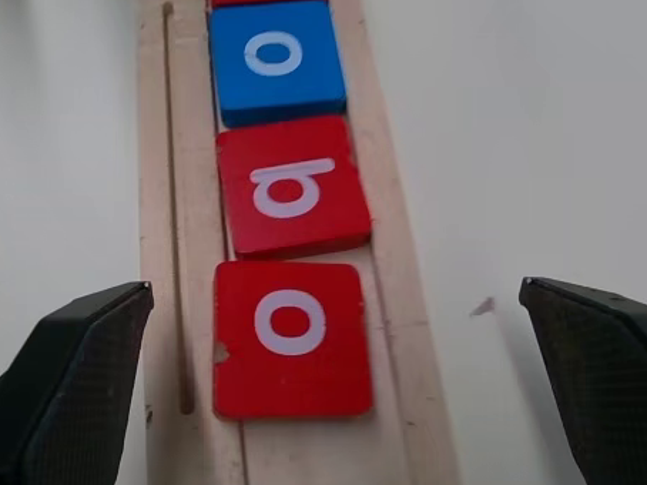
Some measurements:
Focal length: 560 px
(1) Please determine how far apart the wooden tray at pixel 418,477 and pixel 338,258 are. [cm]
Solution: Approximately 5.0 cm
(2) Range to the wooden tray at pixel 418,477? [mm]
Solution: Approximately 120 mm
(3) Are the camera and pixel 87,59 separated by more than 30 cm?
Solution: Nope
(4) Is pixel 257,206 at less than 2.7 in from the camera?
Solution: Nope
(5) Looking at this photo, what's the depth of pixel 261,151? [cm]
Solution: Approximately 13.4 cm
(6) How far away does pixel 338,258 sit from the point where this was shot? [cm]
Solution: Approximately 13.3 cm
